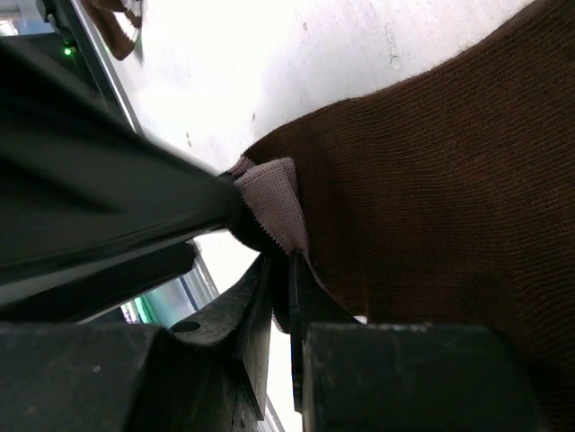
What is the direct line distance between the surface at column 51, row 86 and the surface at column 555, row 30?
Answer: Approx. 105 mm
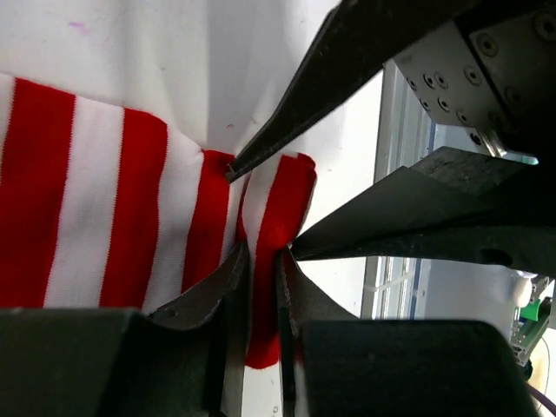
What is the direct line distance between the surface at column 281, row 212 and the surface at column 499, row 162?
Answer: Approx. 76 mm
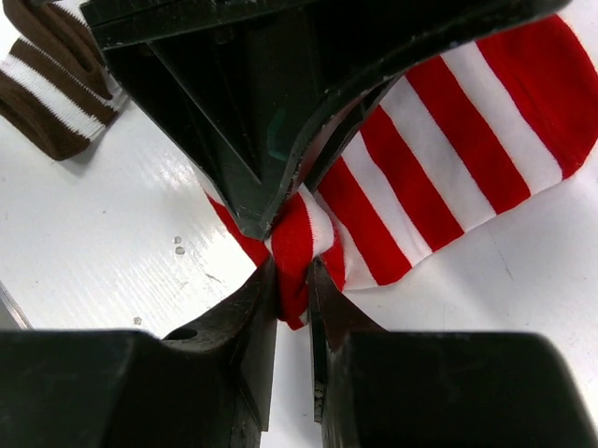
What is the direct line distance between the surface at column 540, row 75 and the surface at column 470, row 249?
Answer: Approx. 76 mm
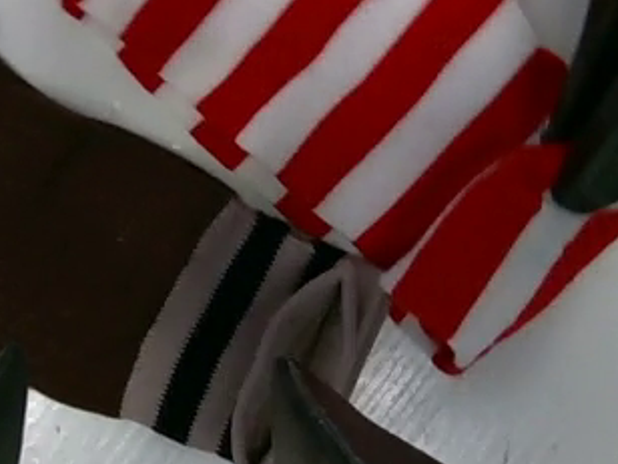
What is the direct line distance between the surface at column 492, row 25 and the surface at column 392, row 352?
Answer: Approx. 95 mm
